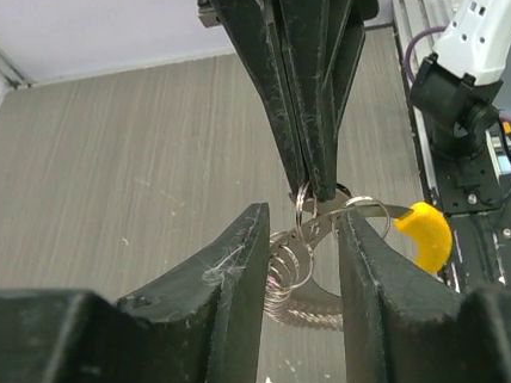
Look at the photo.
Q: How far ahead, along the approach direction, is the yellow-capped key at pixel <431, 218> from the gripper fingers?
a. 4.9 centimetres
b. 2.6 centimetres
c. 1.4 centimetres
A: b
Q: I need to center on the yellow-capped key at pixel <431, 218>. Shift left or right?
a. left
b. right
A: b
